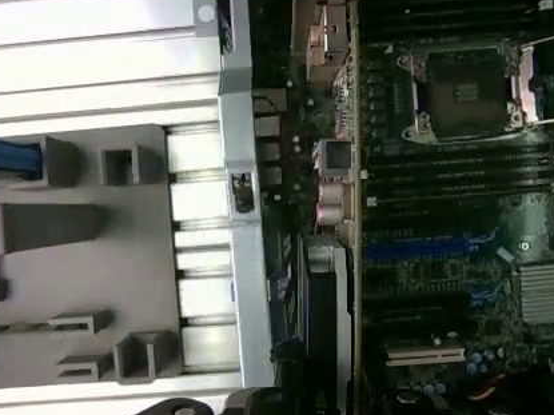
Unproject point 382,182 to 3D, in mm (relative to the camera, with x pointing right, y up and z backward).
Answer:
(82, 20, -404)

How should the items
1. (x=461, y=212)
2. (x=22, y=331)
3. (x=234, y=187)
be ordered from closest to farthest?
1. (x=234, y=187)
2. (x=461, y=212)
3. (x=22, y=331)

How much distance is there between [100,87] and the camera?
0.443 metres

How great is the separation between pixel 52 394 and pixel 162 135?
237 mm

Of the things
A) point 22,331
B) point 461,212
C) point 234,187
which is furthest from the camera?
point 22,331

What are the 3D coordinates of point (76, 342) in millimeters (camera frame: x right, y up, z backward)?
(-165, -111, -442)

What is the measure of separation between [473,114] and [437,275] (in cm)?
12.8

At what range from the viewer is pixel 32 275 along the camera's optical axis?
1.455 ft

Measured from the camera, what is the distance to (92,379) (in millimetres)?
419

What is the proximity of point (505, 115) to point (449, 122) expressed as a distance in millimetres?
43

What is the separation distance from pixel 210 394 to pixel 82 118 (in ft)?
0.831

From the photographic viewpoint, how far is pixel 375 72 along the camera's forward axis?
0.402 m

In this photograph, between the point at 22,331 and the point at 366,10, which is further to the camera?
the point at 22,331

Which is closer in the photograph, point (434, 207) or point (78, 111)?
point (434, 207)

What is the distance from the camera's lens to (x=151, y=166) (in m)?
0.419

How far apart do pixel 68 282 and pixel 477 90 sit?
1.191ft

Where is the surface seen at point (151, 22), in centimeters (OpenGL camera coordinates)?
(-10.3, 15.3, -43.6)

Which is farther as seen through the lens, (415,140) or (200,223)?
(200,223)

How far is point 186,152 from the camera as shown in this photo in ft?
1.437

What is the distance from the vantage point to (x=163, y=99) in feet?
1.435

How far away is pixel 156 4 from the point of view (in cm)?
43.5

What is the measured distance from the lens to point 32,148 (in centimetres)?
39.4

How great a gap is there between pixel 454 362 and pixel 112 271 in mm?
283
